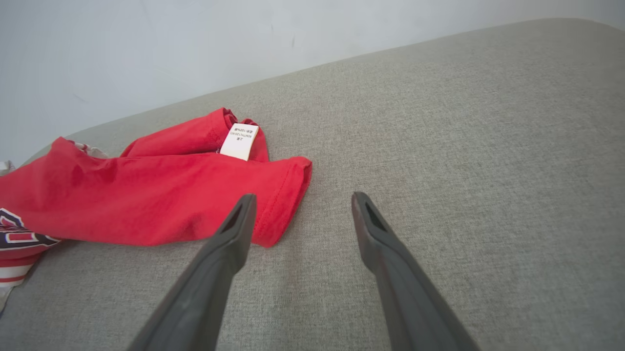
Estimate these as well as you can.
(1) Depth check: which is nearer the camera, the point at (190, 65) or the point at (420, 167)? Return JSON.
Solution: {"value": "point at (420, 167)"}
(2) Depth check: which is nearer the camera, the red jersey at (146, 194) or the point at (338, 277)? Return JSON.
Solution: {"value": "point at (338, 277)"}
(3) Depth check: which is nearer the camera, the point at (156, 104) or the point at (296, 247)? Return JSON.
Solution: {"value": "point at (296, 247)"}
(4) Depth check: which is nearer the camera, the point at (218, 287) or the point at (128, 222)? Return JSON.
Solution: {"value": "point at (218, 287)"}
